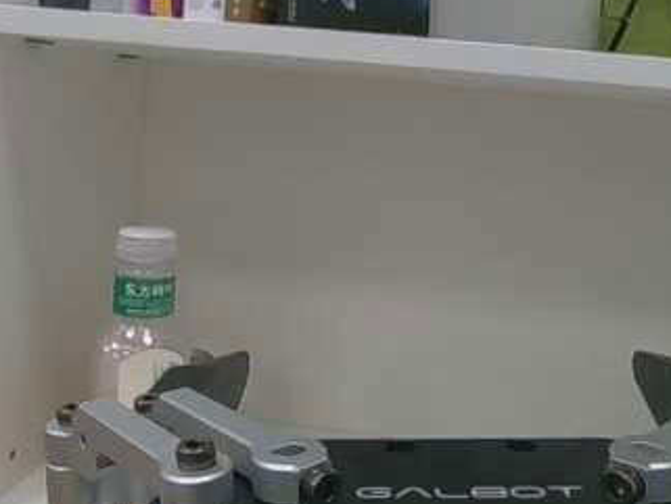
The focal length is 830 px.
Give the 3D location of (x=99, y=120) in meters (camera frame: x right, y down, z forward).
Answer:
(-0.188, -0.106, 0.666)

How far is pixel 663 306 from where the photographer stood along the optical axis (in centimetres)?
68.9

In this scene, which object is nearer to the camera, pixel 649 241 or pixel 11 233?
pixel 11 233

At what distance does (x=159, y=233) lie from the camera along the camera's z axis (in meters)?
0.552

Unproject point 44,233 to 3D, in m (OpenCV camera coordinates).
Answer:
(-0.209, -0.015, 0.614)

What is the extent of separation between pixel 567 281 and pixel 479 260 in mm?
77

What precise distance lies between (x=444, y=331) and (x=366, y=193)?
13.9cm

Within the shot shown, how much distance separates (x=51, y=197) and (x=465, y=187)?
0.331m

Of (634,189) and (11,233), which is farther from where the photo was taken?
(634,189)

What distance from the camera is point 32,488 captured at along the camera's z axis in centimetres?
62.1

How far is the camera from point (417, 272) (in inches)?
28.57

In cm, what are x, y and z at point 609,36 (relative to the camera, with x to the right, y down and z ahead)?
(21.6, -17.0, 62.5)

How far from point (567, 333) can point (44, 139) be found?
448 mm

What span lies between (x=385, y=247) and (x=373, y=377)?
118 mm

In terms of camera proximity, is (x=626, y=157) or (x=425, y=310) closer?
(x=626, y=157)

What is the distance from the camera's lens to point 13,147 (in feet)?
1.834

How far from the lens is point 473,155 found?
69.9cm

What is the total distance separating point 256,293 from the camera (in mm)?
758

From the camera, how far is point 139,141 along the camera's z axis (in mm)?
746

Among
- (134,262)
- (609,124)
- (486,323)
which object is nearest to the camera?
(134,262)

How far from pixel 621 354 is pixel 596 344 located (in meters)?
0.023

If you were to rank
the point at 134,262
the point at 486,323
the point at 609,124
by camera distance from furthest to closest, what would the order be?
1. the point at 486,323
2. the point at 609,124
3. the point at 134,262

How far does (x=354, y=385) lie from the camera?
75.4 cm
